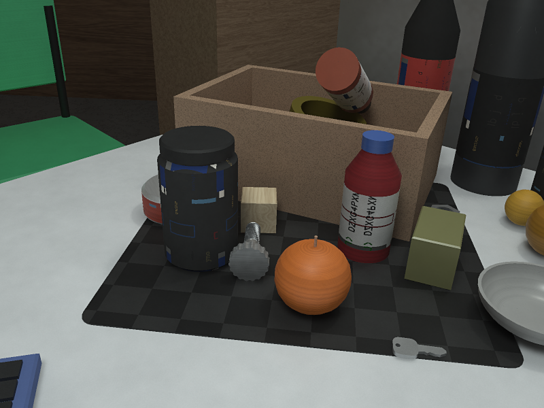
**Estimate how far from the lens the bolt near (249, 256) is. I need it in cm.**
47.6 cm.

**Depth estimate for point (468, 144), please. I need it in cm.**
66.6 cm.

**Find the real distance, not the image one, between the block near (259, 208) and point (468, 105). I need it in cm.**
31.8 cm.

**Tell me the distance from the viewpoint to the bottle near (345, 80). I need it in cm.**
56.3 cm.

